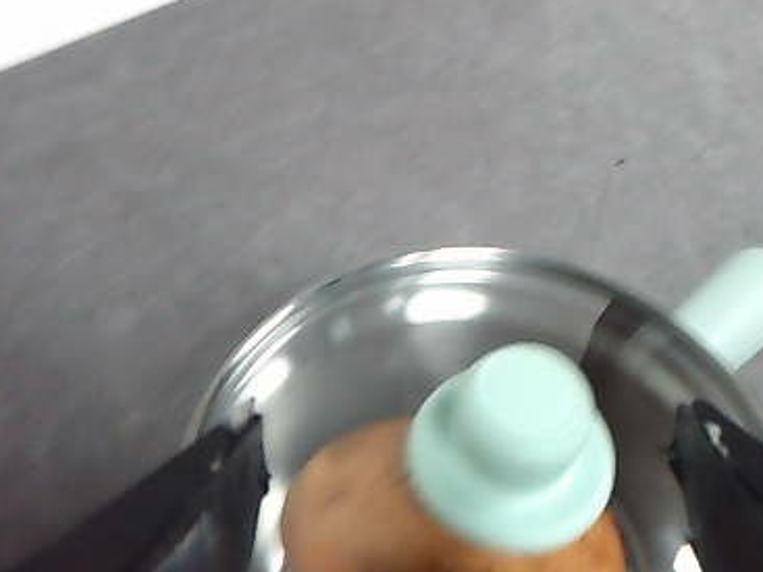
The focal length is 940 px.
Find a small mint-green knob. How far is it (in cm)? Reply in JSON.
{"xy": [510, 448], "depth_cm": 20.5}
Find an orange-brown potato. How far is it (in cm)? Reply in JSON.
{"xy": [389, 570], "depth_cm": 23.7}
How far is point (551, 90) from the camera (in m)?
0.591
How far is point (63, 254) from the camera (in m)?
0.454
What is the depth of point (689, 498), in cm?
11.4
